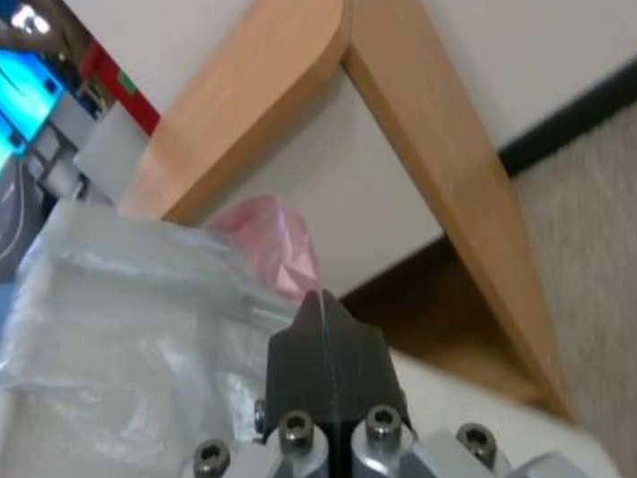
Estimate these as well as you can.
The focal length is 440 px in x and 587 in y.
viewer distance to the spot at pixel (390, 84) ... 34.9 centimeters
estimated 3D distance, the spot at pixel (378, 294) to the blue screens near (4, 114) ... 575.9 centimeters
farther target (the spot at pixel (605, 175), the spot at pixel (457, 175)) ... the spot at pixel (605, 175)
the blue screens near (4, 114) camera depth ... 493.4 centimeters
